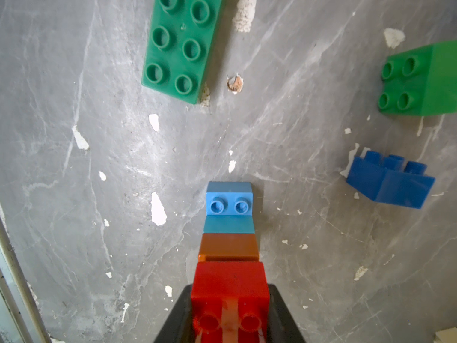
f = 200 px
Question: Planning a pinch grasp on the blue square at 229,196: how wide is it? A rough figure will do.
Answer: About 2 centimeters

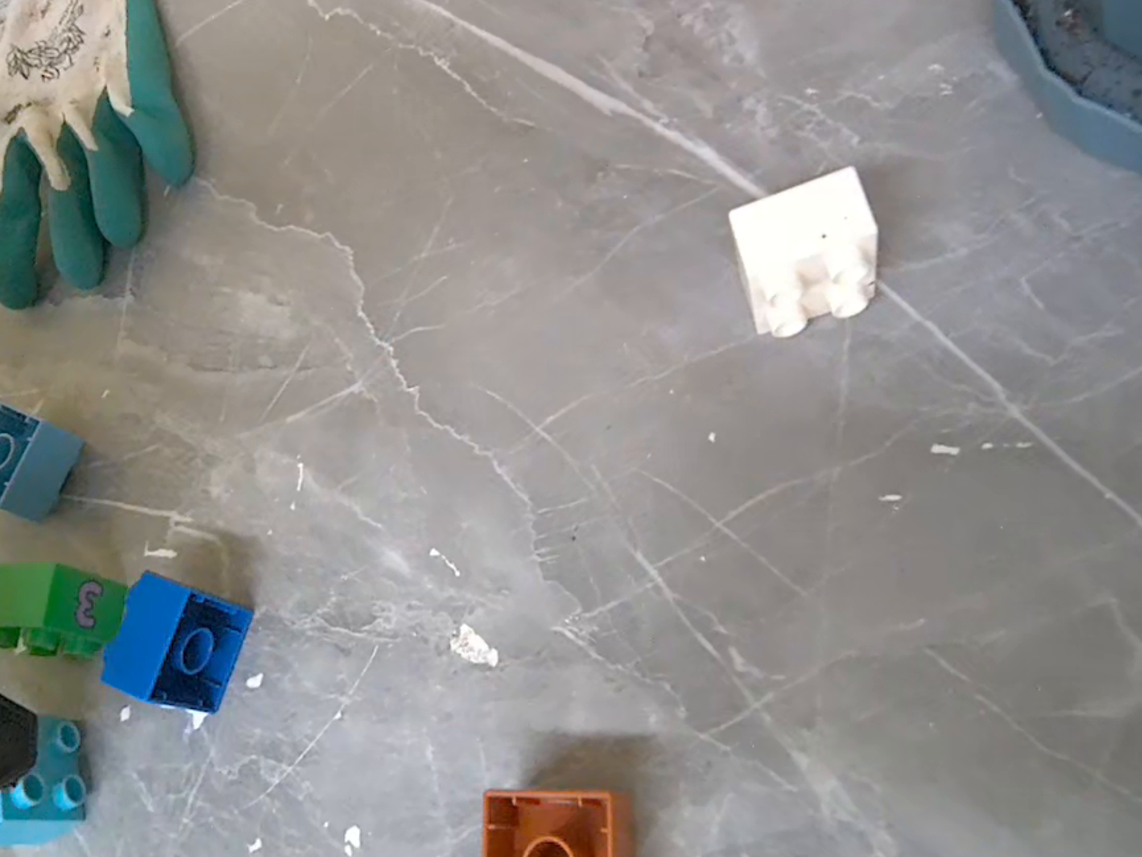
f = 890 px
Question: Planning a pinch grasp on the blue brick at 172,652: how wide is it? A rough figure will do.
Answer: About 4 centimeters

